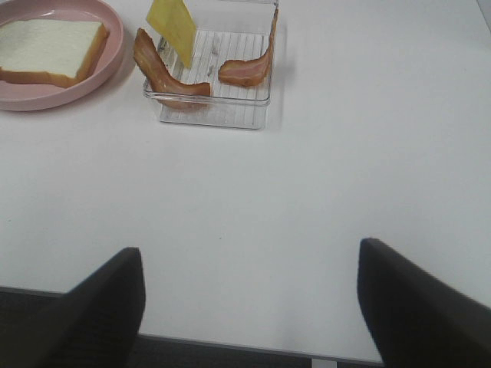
[request] If someone meant to list the bacon strip near (242,73) and the crust near (12,77) from left to right but mistakenly went right to left, which would they name first, the bacon strip near (242,73) or the crust near (12,77)?
[reply] the bacon strip
[request] For a vector drawn from the cheese near (169,18) to the crust near (12,77) in image coordinates, does its horizontal component point left or right?
[reply] left
